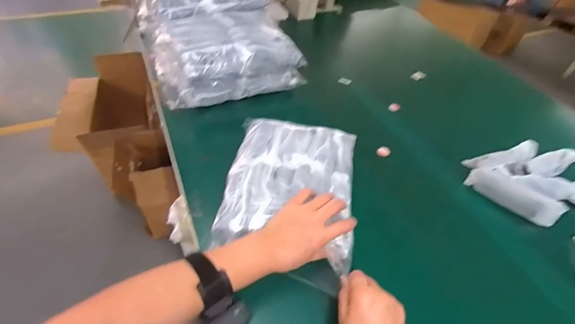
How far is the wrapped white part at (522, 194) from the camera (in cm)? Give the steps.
Edge pixels: (469, 173), (559, 218)
Actual span ≈ 18.9 cm
Span in the image = sqrt((559 - 469)^2 + (218 - 173)^2) = 101 px
Focal length ≈ 300 px
Distance = focal length * actual span / span in the image = 300 * 18.9 / 101 = 56.1 cm
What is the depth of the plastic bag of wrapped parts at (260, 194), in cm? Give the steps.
Edge pixels: (333, 128), (289, 275)
Actual span ≈ 25.3 cm
Span in the image = sqrt((333 - 289)^2 + (275 - 128)^2) = 153 px
Distance = focal length * actual span / span in the image = 300 * 25.3 / 153 = 49.6 cm
